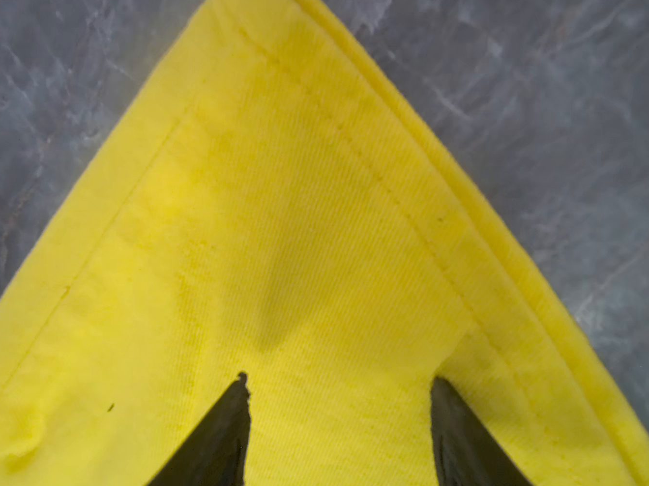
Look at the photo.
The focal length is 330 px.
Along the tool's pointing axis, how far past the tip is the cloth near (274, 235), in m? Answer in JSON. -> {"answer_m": 0.021}
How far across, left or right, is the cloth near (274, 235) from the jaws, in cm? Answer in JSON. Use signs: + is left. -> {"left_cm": 1.8}
